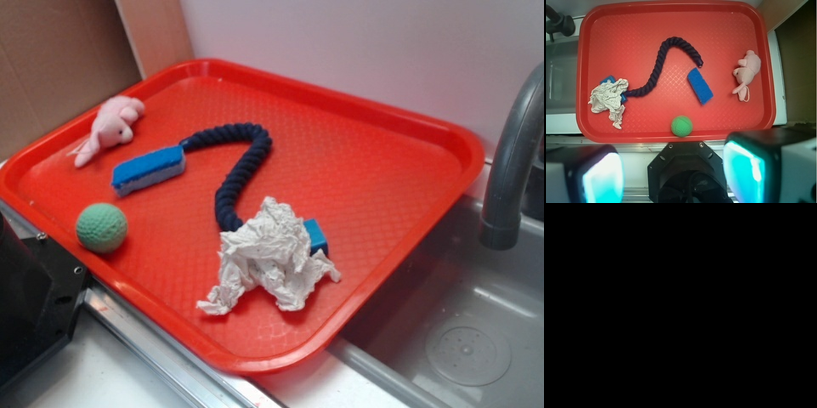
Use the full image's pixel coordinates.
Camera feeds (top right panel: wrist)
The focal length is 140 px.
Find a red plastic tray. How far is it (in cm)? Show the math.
Position in the image: (673, 25)
Edge pixels: (577, 74), (771, 67)
Apparent size = √((771 − 577)² + (74 − 67)²) = 194 px
Actual size ≈ 41.0 cm
Distance from the camera = focal length × actual size / apparent size = 140 × 41.0 / 194 = 29.6 cm
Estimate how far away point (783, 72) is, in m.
0.299
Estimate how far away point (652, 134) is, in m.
0.278
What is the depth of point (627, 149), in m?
0.281
